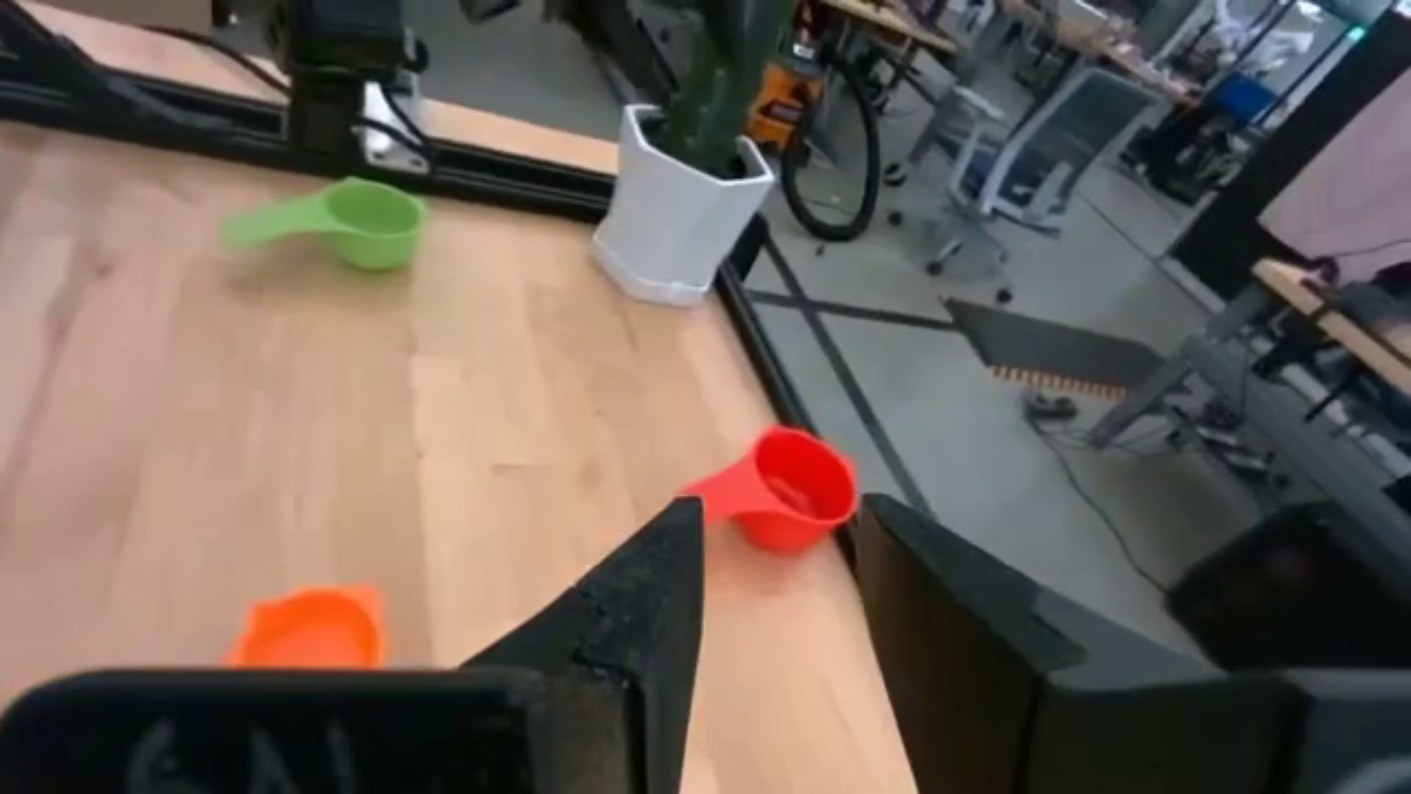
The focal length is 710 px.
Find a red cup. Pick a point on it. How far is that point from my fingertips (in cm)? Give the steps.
Where the fingertips would meet: at (778, 523), depth ≈ 10.9 cm
Red cup: at (816, 484), depth ≈ 53.9 cm
Forward = object depth − fingertip depth = 53.9 − 10.9 = 43.0 cm
Right of the fingertips ≈ 7.1 cm
Down from the fingertips ≈ 4.3 cm
Total distance = √(forward² + right² + down²) = √(43.0² + 7.1² + 4.3²) = 43.8 cm
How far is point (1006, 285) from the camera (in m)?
3.540
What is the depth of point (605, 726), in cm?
4.8
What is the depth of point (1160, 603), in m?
2.199
